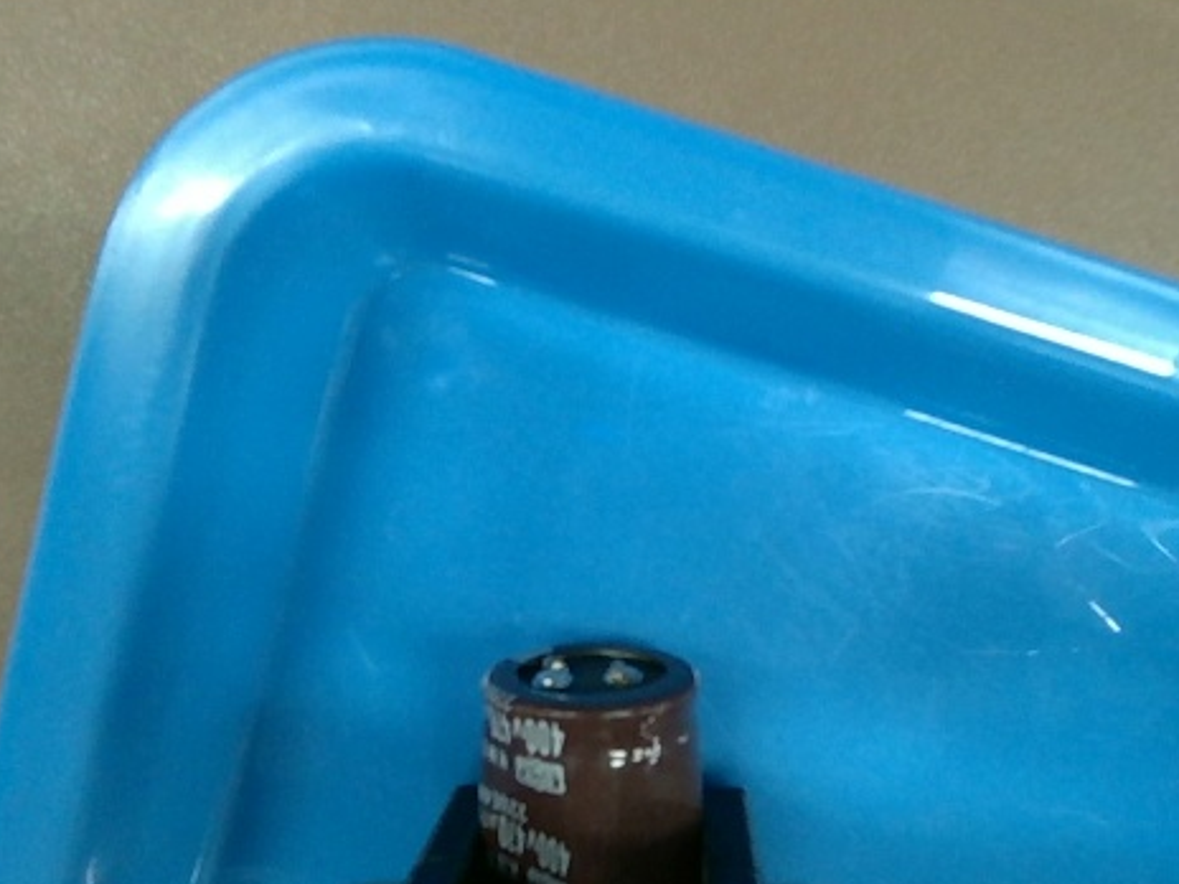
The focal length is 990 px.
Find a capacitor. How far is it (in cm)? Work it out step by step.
Position in the image: (583, 867)
Opposite edges: (485, 877), (701, 870)
Size in the image = √((701 - 485)² + (877 - 870)²) = 216 px
Real size ≈ 3.0 cm
Depth = focal length · real size / size in the image = 990 · 3.0 / 216 = 13.8 cm
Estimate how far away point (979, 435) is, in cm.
15.1
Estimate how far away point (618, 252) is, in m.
0.13
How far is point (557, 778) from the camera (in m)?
0.13
